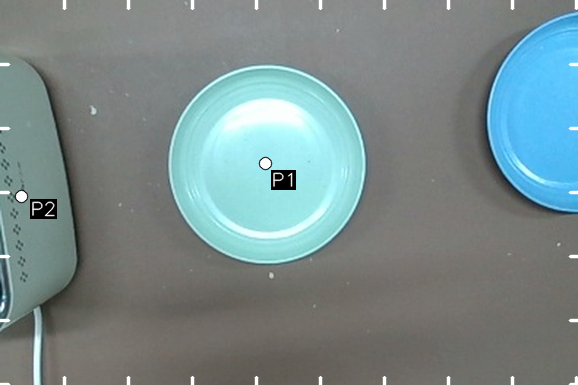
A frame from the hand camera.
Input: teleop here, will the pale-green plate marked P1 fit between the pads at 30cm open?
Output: Yes
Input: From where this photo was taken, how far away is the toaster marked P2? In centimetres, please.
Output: Looks like 47.3cm.
